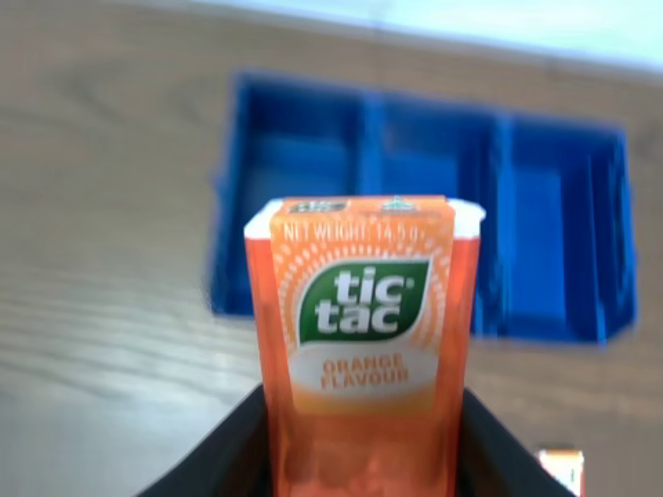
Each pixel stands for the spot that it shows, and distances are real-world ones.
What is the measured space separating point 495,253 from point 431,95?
0.182 meters

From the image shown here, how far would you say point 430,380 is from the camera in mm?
74

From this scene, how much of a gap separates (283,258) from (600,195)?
1.118 ft

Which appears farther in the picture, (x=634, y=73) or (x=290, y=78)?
(x=634, y=73)

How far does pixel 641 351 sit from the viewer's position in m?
0.371

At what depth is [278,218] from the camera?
71 mm

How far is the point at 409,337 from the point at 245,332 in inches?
11.34

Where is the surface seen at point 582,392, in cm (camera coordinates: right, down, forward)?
(20.8, 12.0, 35.8)

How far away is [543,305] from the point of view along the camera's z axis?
0.365 metres

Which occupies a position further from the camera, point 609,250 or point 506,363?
point 506,363

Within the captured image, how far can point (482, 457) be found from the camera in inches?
2.64

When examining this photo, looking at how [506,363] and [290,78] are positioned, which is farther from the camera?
[290,78]

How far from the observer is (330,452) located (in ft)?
0.256

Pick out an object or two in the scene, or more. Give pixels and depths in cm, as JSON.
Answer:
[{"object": "orange candy box", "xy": [363, 332], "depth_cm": 7.2}, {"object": "blue tray", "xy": [613, 236], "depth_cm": 31.3}]

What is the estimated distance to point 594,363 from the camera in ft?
1.196

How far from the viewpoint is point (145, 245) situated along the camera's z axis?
0.352 meters

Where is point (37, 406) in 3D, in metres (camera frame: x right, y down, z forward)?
(-0.205, 0.111, 0.321)
